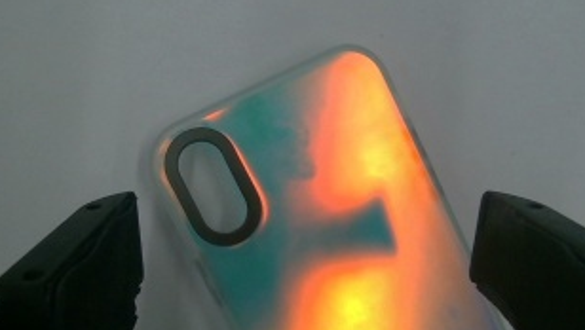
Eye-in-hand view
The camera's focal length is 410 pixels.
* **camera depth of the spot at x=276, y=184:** 0.128 m.
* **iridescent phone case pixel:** x=340, y=243
